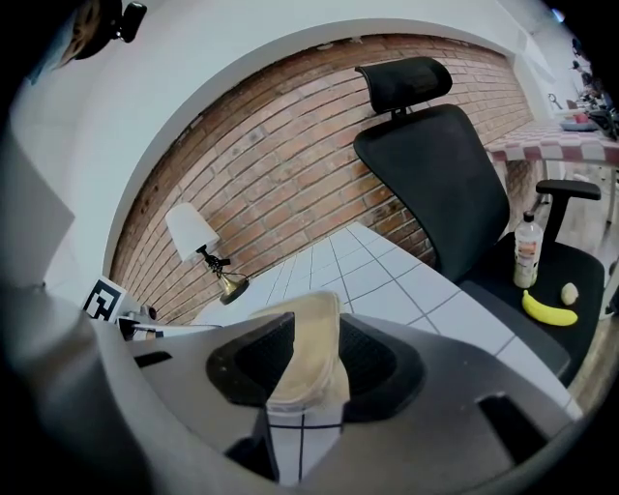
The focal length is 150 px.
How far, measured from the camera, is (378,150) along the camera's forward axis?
34.7cm

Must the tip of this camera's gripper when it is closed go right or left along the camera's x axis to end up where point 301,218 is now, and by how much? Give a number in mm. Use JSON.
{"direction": "left", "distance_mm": 35}

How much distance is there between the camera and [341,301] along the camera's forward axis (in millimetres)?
201

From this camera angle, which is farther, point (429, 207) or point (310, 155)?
point (310, 155)

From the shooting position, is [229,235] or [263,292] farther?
[229,235]

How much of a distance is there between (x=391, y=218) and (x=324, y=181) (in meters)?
0.29

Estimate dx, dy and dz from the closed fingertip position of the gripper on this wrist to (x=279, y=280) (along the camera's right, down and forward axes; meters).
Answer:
(-0.091, 0.053, 0.302)

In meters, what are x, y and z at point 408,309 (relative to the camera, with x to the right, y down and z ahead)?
(0.100, 0.068, 0.129)

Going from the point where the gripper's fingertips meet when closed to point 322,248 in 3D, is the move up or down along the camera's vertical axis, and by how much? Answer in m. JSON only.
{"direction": "up", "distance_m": 0.039}

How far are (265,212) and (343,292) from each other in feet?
1.40

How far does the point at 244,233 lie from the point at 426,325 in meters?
0.59

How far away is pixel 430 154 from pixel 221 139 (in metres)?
0.72

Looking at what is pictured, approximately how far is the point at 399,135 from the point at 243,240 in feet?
2.15

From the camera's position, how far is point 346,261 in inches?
11.63

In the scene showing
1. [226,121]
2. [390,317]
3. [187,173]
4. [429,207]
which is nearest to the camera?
[390,317]

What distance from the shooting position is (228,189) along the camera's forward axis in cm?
49.5

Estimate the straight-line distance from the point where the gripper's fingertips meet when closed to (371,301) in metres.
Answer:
0.10

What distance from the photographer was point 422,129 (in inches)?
12.55

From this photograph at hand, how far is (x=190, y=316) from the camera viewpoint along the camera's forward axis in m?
0.71

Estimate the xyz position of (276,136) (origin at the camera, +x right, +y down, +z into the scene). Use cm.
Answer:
(-13.0, -38.0, 44.0)

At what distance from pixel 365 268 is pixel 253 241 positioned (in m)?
0.46

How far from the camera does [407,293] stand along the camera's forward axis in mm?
147

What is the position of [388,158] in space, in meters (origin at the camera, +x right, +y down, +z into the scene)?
(0.208, -0.238, 0.343)

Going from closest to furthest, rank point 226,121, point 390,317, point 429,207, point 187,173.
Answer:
point 390,317 → point 429,207 → point 226,121 → point 187,173

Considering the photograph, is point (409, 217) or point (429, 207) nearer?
point (429, 207)

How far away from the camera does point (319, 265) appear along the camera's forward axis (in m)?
0.35

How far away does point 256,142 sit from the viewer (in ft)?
1.46
